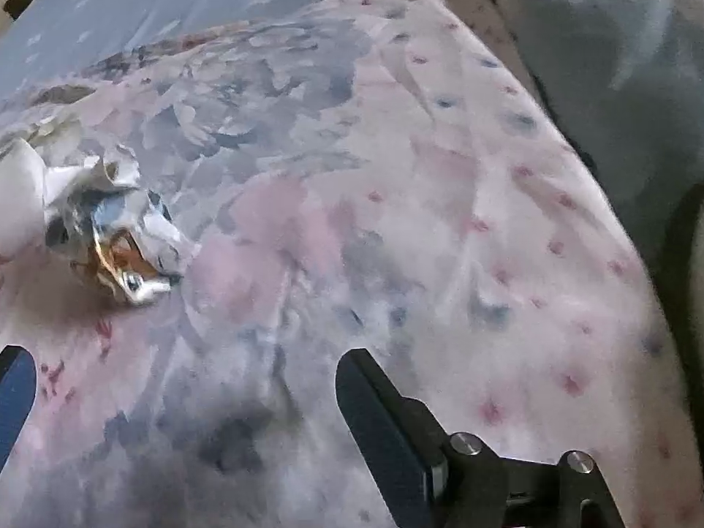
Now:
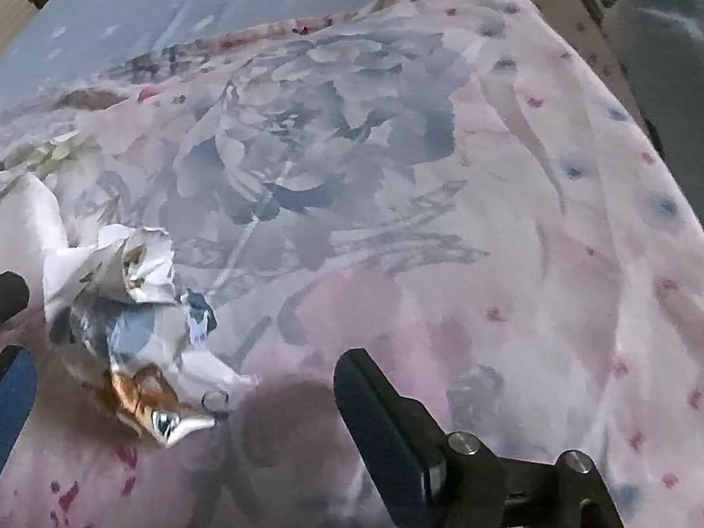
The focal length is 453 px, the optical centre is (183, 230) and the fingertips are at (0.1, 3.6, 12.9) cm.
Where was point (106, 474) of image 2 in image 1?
[87, 348]
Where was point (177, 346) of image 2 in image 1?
[140, 213]
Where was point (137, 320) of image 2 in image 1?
[112, 203]
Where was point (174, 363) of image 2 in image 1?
[138, 225]
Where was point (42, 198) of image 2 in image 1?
[33, 157]
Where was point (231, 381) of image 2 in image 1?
[179, 240]
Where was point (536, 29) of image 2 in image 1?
[431, 10]
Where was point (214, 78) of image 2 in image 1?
[174, 63]
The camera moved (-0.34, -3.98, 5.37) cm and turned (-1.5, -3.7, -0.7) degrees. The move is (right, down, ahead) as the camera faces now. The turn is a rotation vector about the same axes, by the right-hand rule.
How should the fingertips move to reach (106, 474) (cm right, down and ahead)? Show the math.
In image 1: (87, 348)
Lens distortion: too large to triangulate
Depth by eye ≈ 14.1 cm
Right of the camera ≈ -2.7 cm
Down from the camera ≈ 8.6 cm
From the fingertips = (right, down, depth) - fingertips = (-2.7, 8.6, 14.1) - (0.1, 3.6, 12.9) = (-2.8, 5.0, 1.2) cm
Would closing now pinch that exact spot? no
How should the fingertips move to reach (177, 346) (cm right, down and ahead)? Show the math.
In image 1: (140, 213)
Lens distortion: small
Corrected for the turn = (140, 213) rotated by (1.5, 3.7, 0.7) degrees = (170, 201)
Shift in y = 201 - 346 = -145 px
Pixels from centre = 201 - 230 = -29 px
Depth = (focal length · move down - pixels from centre · move ahead) / shift = (453 · (-3.98) - (-29) · 5.37) / (-145) = (-1802.94 - (-155.73)) / (-145) = -1647.21 / (-145) = 11.4 cm
Right of the camera = (x - centre x) · depth / focal length = (177 - 183) · 11.4 / 453 = -0.2 cm
Down from the camera = (y - centre y) · depth / focal length = (346 - 230) · 11.4 / 453 = 2.9 cm
From the fingertips = (right, down, depth) - fingertips = (-0.2, 2.9, 11.4) - (0.1, 3.6, 12.9) = (-0.3, -0.7, -1.5) cm
Would closing now pinch that exact spot? maybe
